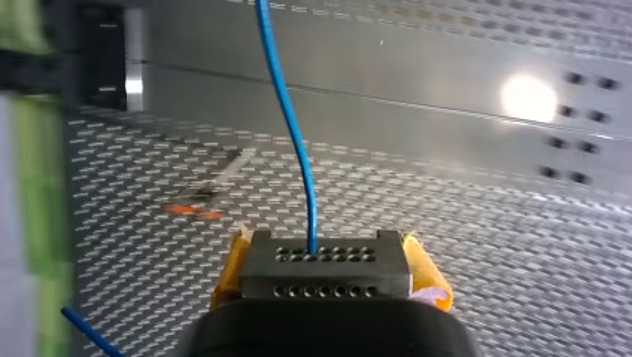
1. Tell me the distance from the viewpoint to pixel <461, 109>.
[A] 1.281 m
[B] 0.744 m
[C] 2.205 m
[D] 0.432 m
[D] 0.432 m
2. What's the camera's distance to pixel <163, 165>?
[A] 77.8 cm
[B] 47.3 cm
[B] 47.3 cm
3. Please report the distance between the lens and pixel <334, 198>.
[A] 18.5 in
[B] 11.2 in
[A] 18.5 in
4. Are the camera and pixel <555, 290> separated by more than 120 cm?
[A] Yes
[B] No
[B] No
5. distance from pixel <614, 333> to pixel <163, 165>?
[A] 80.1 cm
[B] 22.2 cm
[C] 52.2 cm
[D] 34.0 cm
[C] 52.2 cm
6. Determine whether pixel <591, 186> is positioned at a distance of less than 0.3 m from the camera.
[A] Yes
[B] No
[B] No
